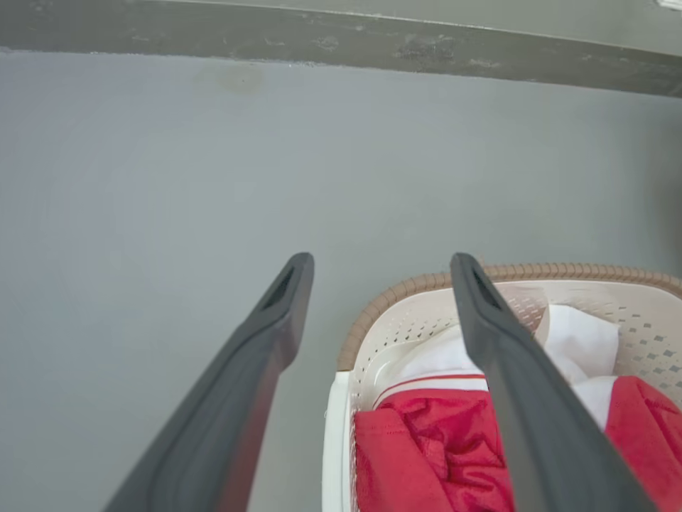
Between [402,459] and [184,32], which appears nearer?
[402,459]

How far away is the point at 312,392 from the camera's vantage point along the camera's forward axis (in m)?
0.319

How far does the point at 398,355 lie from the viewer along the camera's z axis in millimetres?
282

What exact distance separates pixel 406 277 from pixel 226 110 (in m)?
0.301

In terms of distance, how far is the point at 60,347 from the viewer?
1.079ft

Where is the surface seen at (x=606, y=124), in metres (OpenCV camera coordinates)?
(0.380, -0.189, 0.452)

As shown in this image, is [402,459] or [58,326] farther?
[58,326]

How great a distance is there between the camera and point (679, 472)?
0.656 feet

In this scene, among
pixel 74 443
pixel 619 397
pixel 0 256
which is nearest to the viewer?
pixel 619 397

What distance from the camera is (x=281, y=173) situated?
40.4cm

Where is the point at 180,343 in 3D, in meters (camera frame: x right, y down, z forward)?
(-0.148, 0.081, 0.333)

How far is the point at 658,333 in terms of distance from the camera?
0.248 metres

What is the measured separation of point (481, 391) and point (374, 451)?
90 millimetres

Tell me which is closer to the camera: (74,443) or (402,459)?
(402,459)

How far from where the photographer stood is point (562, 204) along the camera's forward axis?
1.316 feet

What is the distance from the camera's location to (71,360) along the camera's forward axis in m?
0.325

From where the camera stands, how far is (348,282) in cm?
35.8

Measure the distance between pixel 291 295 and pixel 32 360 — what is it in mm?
362

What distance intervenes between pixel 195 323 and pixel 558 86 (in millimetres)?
575

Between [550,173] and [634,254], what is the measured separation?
5.47 inches

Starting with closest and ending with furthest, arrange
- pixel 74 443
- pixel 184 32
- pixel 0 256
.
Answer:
1. pixel 74 443
2. pixel 0 256
3. pixel 184 32

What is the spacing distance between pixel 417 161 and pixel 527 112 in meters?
0.188

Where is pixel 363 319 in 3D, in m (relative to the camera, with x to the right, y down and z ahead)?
(0.013, 0.038, 0.207)
